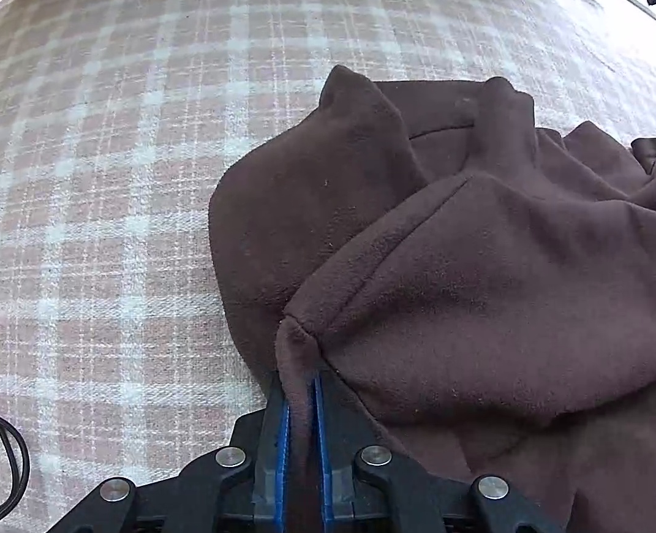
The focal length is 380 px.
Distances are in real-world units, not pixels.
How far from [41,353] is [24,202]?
89 millimetres

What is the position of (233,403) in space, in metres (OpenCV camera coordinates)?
(-0.041, 0.060, 0.153)

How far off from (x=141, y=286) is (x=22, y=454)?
0.11 m

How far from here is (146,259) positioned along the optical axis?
16.5 cm

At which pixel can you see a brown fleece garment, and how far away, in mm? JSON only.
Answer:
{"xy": [493, 260], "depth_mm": 130}

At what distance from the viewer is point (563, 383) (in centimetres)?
12.1

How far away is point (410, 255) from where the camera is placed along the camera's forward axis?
0.401 ft

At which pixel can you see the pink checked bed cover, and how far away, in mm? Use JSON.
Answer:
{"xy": [114, 125], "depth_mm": 181}

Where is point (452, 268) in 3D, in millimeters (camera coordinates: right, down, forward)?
(43, 1, 125)

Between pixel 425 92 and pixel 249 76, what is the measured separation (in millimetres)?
102

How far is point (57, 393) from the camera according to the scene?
14.4 centimetres

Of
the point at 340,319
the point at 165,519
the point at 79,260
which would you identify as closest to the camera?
the point at 165,519

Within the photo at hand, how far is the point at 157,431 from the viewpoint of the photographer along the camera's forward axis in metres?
0.15

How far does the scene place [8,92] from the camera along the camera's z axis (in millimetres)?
181

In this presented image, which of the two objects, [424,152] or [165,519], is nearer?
[165,519]

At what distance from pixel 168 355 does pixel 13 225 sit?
0.13 m

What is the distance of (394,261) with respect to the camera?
4.78 inches

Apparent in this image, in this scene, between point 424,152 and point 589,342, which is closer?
point 589,342

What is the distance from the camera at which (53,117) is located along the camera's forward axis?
179 millimetres
